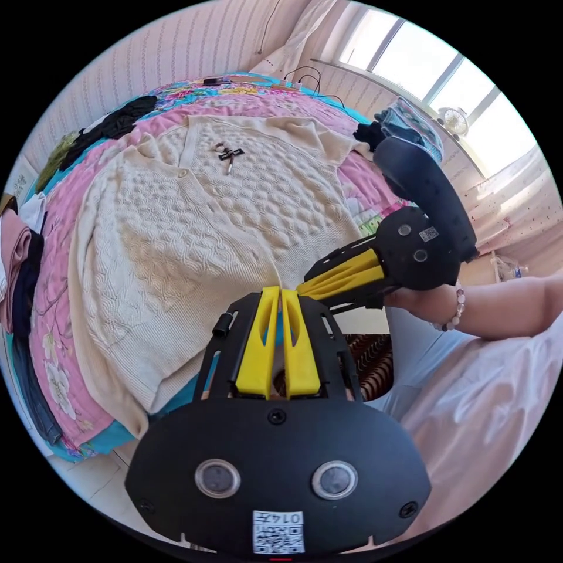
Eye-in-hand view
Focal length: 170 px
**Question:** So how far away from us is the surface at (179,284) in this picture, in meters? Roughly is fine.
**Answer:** Roughly 0.20m.

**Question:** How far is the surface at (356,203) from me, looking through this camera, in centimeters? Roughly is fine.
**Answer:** Roughly 33cm.

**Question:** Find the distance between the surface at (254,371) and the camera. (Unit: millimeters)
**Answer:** Roughly 66mm.

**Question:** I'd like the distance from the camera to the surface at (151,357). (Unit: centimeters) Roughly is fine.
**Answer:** Roughly 17cm.

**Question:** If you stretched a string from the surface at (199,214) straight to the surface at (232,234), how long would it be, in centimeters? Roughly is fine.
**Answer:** Roughly 7cm.

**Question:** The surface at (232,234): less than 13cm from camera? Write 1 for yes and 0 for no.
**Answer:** 0

